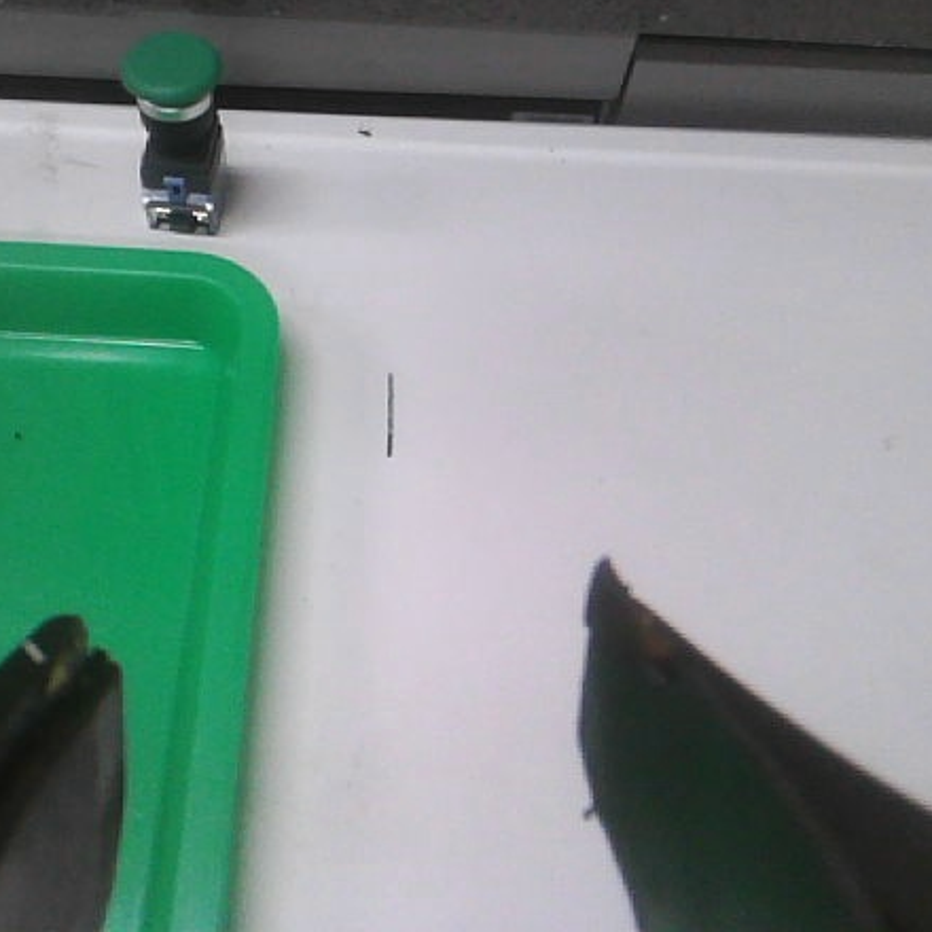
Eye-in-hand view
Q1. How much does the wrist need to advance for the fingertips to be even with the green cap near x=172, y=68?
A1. 12.1 inches.

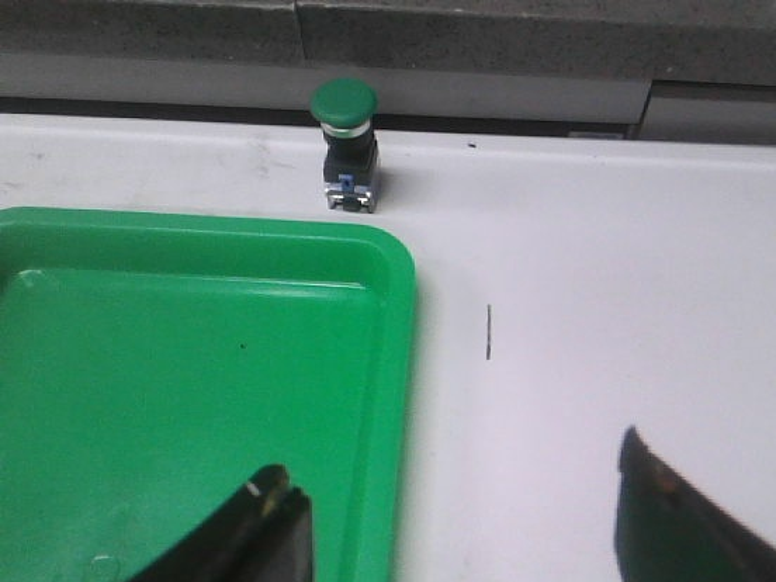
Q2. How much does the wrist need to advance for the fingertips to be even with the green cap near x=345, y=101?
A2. 12.2 inches.

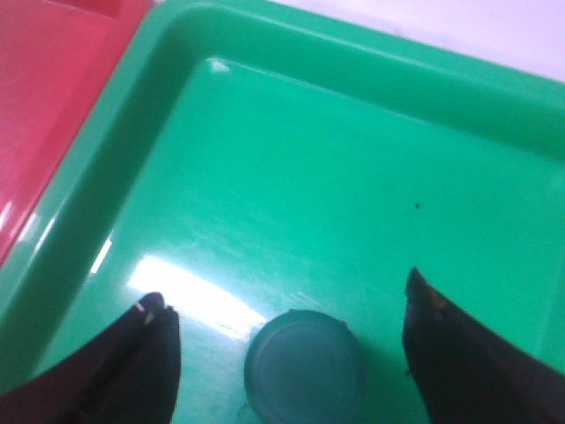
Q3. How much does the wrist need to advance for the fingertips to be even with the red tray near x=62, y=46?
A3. 7.3 inches.

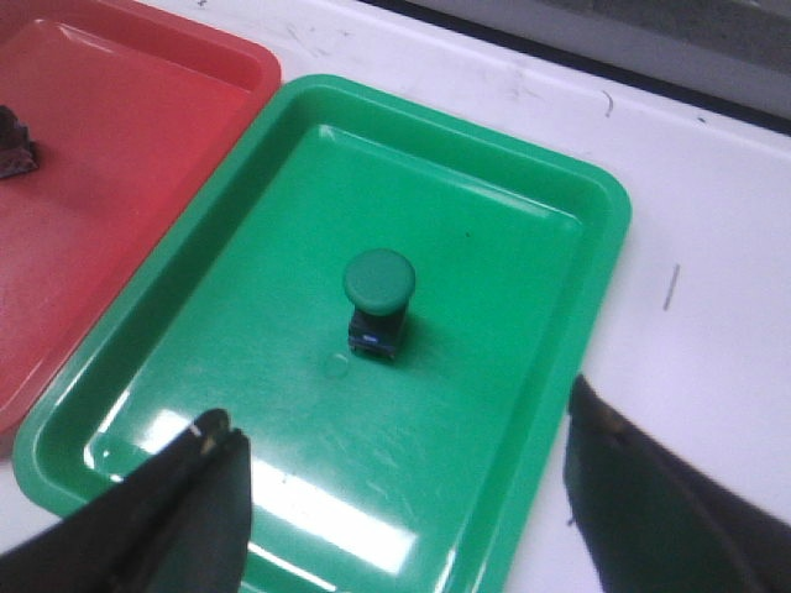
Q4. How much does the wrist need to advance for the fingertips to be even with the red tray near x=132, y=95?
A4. 15.1 inches.

